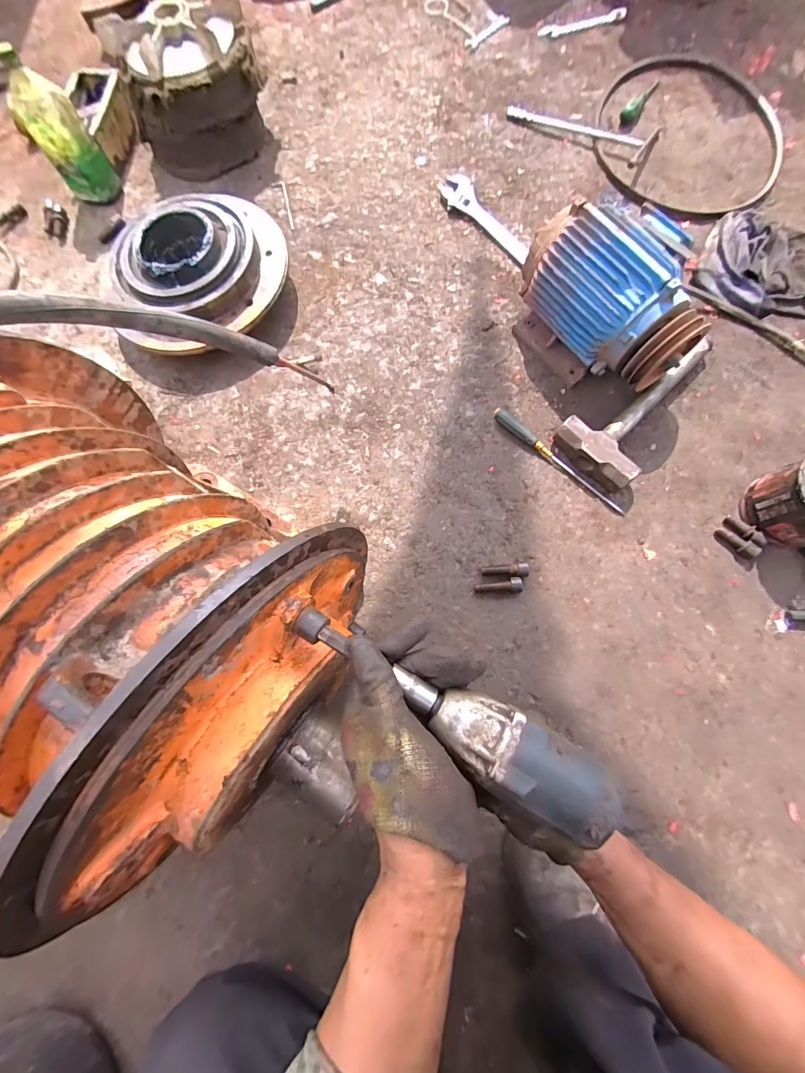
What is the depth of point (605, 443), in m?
0.629
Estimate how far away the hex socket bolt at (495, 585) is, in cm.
60.0
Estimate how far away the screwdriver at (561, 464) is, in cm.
65.5
